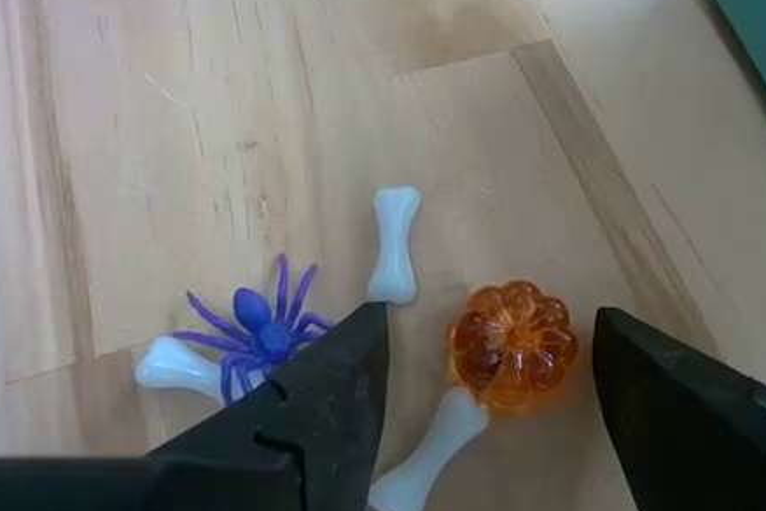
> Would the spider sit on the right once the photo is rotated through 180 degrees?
yes
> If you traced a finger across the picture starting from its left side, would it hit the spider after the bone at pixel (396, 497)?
no
